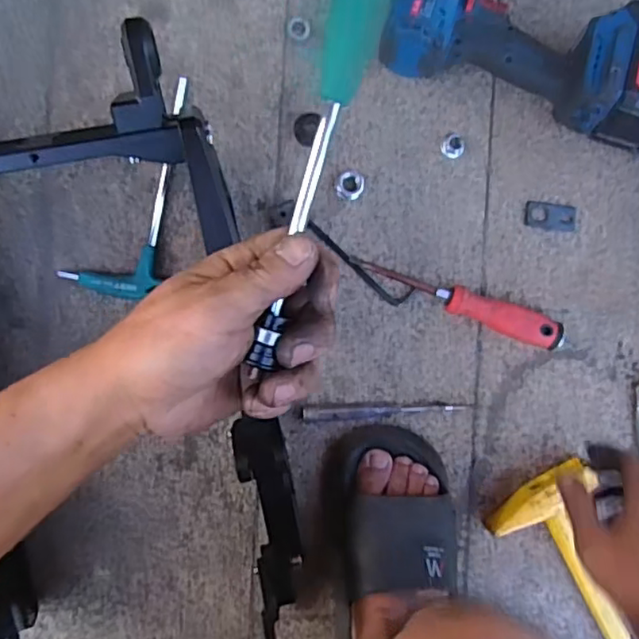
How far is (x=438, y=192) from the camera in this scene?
0.582 m

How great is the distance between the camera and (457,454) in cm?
58.5

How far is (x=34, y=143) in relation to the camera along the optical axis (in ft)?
1.565

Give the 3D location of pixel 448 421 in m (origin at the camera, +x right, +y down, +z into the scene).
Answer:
(0.123, 0.097, 0.582)

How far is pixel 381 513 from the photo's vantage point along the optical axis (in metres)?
0.534

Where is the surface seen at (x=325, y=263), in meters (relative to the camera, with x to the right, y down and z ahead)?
(0.003, -0.026, 0.290)

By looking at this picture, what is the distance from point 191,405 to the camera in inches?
11.74

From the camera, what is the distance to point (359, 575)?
0.519 meters

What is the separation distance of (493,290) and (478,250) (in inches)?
1.64

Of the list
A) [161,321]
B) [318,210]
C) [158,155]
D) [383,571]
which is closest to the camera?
[161,321]

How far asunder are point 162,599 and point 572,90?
1.866 feet

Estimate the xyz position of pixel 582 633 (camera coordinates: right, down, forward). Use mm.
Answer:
(259, 310, 599)

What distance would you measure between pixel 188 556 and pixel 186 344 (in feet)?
1.200

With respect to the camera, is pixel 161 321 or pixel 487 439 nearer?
pixel 161 321

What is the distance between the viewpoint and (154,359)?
0.883ft

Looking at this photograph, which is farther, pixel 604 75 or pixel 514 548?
pixel 514 548

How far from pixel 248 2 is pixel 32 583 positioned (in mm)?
546

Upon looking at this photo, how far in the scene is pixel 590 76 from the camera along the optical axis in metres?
0.502

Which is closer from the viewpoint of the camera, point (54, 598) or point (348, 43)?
point (348, 43)

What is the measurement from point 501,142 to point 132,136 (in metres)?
0.340

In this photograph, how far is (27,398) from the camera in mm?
276

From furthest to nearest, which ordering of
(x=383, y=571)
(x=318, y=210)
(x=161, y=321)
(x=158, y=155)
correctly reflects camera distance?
(x=318, y=210) > (x=383, y=571) > (x=158, y=155) > (x=161, y=321)

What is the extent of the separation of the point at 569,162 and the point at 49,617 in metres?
0.633
